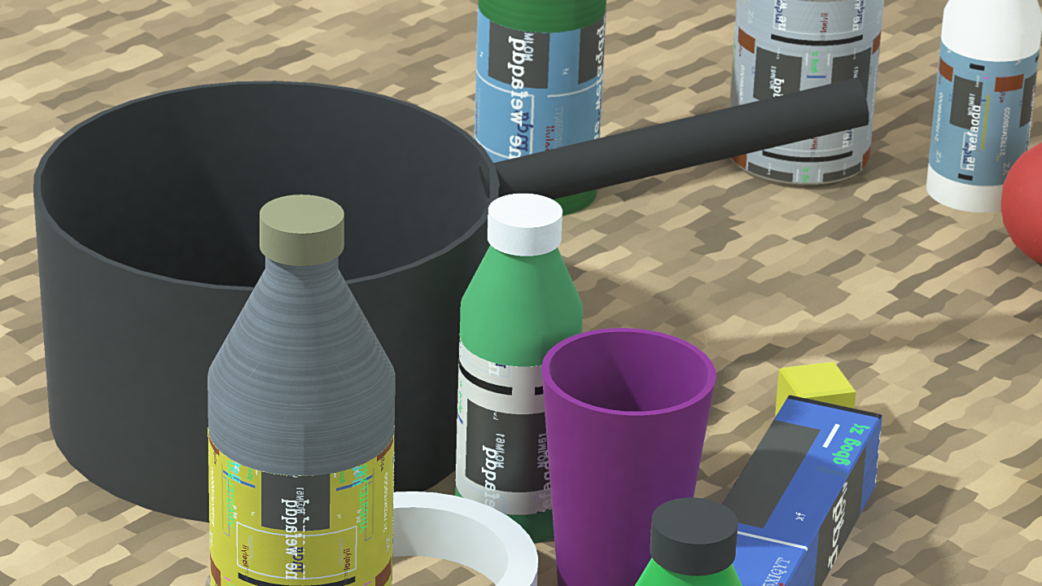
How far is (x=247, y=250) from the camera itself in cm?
156.7

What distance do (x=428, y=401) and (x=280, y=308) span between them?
23.7cm

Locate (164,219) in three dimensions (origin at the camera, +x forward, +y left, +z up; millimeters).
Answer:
(1543, 164, 34)

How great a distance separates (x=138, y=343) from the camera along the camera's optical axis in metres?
1.383

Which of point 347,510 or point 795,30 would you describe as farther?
point 795,30

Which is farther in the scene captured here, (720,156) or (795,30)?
(795,30)

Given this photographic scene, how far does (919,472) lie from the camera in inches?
57.89

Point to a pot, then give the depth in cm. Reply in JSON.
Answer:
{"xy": [202, 225], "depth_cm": 155.4}

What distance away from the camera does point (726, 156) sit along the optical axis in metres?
1.476

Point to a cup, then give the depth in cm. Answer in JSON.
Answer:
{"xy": [619, 448], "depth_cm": 131.2}

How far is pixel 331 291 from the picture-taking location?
47.11 inches

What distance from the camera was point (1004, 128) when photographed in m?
1.671

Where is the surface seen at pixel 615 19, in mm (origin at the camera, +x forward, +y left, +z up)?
(1887, -53, 154)

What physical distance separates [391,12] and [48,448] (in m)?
0.495

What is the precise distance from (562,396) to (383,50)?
1.847ft

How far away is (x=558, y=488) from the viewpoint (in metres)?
1.342

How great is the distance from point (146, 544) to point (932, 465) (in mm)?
347

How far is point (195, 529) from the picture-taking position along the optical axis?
1412mm
